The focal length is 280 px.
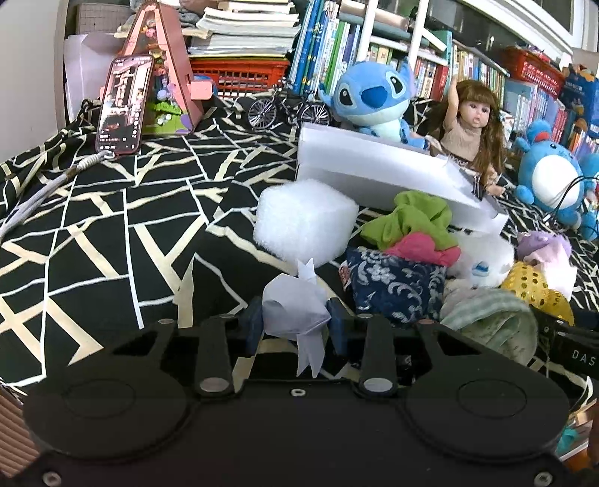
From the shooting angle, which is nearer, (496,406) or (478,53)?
(496,406)

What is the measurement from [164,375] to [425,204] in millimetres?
245

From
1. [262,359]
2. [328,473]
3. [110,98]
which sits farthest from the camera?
[110,98]

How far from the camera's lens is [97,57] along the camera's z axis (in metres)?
0.375

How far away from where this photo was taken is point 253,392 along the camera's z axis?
0.183 feet

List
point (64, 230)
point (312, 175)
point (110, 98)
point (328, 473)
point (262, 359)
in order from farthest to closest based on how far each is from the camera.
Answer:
point (110, 98) → point (312, 175) → point (64, 230) → point (262, 359) → point (328, 473)

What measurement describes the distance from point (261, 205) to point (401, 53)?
22.37 inches

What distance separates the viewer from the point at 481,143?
19.59 inches

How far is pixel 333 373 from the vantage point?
0.151 m

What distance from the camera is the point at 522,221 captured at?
406 millimetres

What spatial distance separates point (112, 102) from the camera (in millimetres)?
330

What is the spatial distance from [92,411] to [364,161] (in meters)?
0.458

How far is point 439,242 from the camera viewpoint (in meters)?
0.211

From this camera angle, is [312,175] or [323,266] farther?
[312,175]

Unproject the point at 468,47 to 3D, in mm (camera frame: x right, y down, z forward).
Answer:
(445, -491, 497)

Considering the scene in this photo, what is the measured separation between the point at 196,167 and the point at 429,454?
35.7cm

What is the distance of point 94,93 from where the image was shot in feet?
1.325

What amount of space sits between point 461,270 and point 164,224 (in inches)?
10.48

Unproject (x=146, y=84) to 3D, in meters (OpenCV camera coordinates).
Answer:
(-0.234, -0.236, 0.340)

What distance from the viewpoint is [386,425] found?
44 millimetres

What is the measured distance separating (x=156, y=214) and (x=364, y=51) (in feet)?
1.719

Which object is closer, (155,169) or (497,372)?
(497,372)

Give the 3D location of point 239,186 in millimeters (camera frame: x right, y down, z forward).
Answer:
(-65, -56, 302)
